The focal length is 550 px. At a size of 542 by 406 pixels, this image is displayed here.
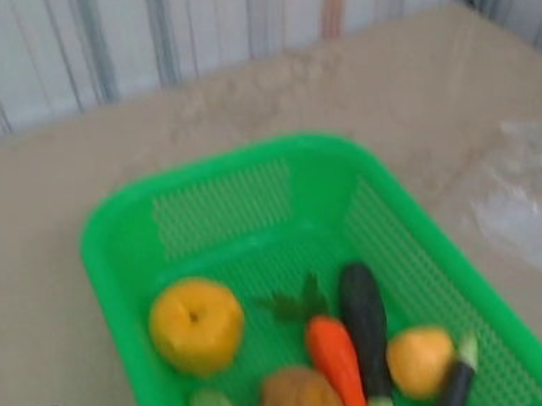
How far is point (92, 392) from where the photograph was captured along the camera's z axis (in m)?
0.452

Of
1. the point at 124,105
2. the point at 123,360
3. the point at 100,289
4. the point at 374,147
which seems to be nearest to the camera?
the point at 123,360

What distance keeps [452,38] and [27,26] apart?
1.900ft

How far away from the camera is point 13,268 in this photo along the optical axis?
0.539 metres

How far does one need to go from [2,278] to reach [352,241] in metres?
0.333

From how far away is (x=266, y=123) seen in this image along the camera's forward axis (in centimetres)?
68.7

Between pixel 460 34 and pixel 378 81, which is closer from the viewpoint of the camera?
pixel 378 81

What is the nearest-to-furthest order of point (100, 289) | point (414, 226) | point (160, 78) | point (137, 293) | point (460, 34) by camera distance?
point (100, 289) → point (414, 226) → point (137, 293) → point (160, 78) → point (460, 34)

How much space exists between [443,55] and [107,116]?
47.6cm

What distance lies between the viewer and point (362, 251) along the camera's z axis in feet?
1.729

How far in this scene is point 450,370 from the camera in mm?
403

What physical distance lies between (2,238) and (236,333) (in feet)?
0.923

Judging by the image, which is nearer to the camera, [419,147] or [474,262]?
[474,262]

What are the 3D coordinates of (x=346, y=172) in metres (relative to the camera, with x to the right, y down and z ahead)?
(0.071, -0.028, 0.515)

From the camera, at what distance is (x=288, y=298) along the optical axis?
50.5cm

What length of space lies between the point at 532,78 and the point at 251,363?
584mm

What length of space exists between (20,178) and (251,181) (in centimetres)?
27.5

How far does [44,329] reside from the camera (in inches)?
19.41

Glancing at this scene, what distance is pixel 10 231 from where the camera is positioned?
1.872 feet

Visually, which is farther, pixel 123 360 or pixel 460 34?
pixel 460 34

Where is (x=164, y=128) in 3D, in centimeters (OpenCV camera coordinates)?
(-12.6, -8.8, 68.0)

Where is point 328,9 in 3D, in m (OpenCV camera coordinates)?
(0.087, -0.288, 0.834)

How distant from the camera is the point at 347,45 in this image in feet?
2.669
